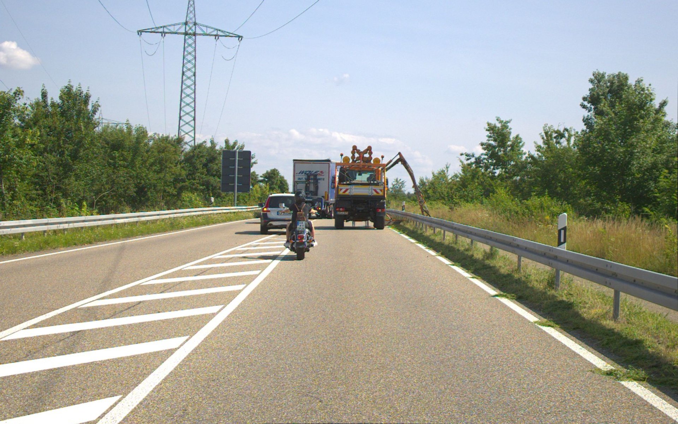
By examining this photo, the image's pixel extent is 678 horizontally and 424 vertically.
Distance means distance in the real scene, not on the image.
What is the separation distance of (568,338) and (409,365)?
114 inches

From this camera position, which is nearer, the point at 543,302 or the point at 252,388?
the point at 252,388

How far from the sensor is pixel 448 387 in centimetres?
969

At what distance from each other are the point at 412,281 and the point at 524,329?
7384 mm

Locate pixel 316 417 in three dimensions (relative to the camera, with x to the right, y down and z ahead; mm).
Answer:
(-138, 1426, 8281)

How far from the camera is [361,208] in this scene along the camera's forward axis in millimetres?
53824

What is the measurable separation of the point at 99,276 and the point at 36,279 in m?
1.24

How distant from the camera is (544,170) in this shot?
6368 centimetres

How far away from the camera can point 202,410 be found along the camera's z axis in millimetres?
8503

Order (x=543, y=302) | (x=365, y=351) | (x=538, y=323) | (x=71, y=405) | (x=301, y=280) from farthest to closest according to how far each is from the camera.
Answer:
(x=301, y=280) > (x=543, y=302) > (x=538, y=323) > (x=365, y=351) > (x=71, y=405)

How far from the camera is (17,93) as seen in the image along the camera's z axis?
3837cm

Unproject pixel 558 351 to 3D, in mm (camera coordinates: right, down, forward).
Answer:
(2177, 1404, 11883)

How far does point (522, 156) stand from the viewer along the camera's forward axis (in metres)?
77.0

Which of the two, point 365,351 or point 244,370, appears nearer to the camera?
point 244,370

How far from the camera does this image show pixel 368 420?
26.6ft

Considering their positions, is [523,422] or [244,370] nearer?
[523,422]

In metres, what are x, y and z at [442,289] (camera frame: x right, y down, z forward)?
(1.69, 1.30, 19.27)

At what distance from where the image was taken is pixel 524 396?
9.27 m

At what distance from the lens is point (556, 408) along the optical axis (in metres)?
8.72

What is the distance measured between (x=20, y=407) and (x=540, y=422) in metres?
3.64

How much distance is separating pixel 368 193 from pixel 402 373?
4309 centimetres

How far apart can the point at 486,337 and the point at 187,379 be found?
13.9 feet

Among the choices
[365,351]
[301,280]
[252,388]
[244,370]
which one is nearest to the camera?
[252,388]
